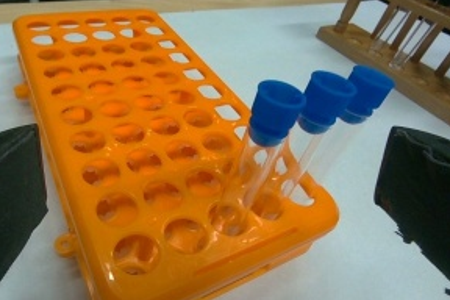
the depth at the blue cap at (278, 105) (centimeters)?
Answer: about 10.8 cm
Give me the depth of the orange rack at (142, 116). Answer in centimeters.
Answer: about 20.1 cm
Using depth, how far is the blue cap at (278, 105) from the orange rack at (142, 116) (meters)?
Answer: about 0.107 m
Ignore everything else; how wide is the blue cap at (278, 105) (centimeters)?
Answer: about 1.5 cm
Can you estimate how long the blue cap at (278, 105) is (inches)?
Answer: about 0.9 in
